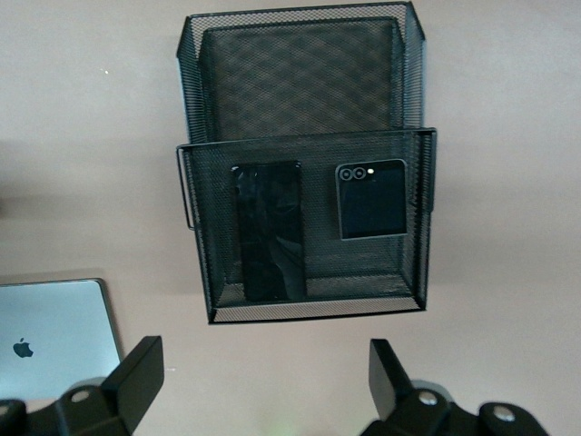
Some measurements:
For the black folded flip phone near (371, 200) to stay on its side of the gripper but get farther away, must it move right or left in the camera's view? -> Right.
If the long black slab phone near (269, 232) and the black folded flip phone near (371, 200) were both pushed rightward across the camera's view, which of the black folded flip phone near (371, 200) or the long black slab phone near (269, 232) would be in the lead? -> The black folded flip phone.
